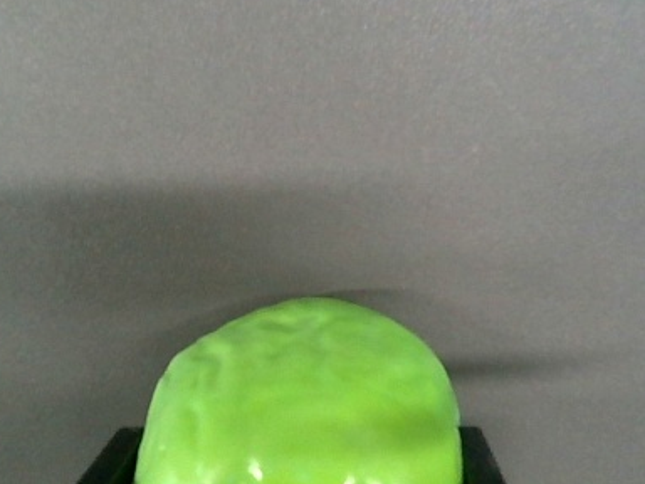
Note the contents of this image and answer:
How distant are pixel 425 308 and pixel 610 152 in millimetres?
59

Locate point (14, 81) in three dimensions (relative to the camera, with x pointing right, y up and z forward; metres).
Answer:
(-0.072, 0.037, 0.151)

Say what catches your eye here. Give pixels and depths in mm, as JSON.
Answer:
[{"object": "apple", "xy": [296, 466], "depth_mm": 113}]

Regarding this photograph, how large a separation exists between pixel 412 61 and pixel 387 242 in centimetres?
4.4

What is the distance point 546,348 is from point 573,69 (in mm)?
70

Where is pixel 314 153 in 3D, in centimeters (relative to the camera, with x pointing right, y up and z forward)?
(-0.2, 2.1, 15.6)

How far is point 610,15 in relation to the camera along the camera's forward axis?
14.9 cm

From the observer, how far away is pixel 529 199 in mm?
159

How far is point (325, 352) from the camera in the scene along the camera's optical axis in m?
0.130

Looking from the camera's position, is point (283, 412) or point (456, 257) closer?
point (283, 412)

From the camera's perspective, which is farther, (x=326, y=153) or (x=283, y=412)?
(x=326, y=153)

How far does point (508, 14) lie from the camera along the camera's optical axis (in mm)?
149

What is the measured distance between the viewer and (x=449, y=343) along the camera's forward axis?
0.550ft

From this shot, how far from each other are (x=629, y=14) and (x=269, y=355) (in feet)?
0.371

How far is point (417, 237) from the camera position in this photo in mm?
161

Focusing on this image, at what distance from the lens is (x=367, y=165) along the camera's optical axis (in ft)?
0.514

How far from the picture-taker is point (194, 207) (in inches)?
6.25

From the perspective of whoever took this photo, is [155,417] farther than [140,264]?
No
